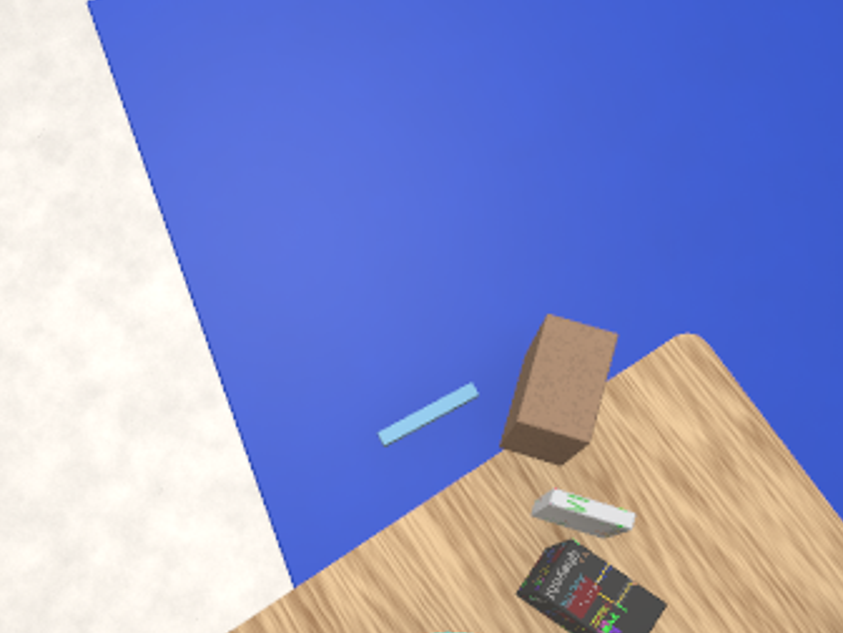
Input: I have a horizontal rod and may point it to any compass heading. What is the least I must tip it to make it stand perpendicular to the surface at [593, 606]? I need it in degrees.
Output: 90 degrees
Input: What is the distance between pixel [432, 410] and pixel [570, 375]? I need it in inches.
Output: 4.5 inches
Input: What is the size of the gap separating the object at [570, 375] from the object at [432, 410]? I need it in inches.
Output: 0.9 inches
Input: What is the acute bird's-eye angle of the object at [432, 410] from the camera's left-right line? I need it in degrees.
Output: 29 degrees
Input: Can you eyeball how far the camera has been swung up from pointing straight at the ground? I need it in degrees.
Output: 16 degrees
